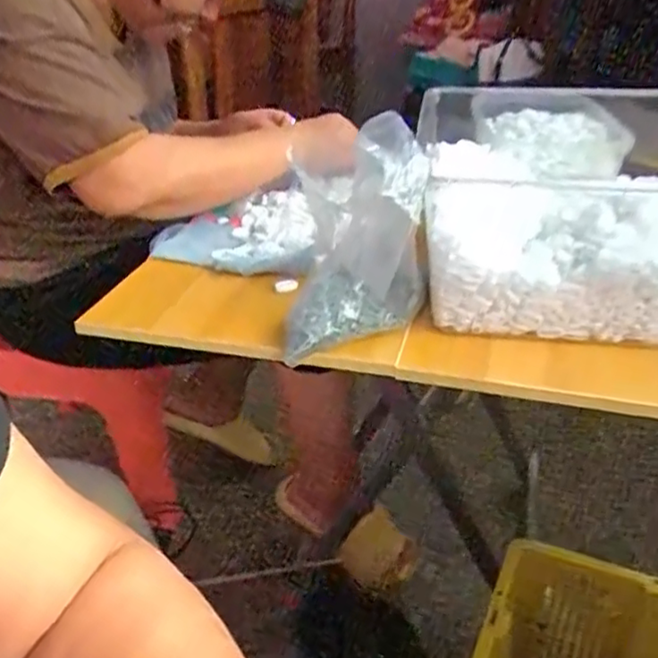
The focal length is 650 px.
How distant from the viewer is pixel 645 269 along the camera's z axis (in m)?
0.478

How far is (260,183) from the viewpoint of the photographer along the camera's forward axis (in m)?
0.817

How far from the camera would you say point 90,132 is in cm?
69.2

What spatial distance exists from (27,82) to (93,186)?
0.400ft

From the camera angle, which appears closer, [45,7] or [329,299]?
[329,299]

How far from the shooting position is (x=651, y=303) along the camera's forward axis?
0.495 meters

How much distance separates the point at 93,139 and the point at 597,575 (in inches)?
27.85

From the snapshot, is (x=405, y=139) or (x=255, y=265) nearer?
(x=405, y=139)

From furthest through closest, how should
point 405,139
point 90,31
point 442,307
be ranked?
point 90,31 → point 442,307 → point 405,139

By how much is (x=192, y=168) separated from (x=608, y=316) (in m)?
0.509

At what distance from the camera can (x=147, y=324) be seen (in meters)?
0.713

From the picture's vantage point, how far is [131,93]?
74.6 centimetres

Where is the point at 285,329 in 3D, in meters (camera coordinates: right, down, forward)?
(-0.037, 0.000, 0.559)

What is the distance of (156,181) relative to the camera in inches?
30.28

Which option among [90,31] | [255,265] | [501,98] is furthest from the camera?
[501,98]

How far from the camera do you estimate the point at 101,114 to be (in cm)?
69.5

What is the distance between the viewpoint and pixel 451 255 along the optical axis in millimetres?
508

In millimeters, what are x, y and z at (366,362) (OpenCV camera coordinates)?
(31, 27, 527)

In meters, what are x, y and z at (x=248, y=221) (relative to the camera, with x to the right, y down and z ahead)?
(-0.093, -0.124, 0.749)

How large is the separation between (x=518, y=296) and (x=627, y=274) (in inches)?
3.15

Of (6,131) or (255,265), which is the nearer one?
(255,265)

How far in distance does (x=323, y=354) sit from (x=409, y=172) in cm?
16.3

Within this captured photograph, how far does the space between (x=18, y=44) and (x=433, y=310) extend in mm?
486
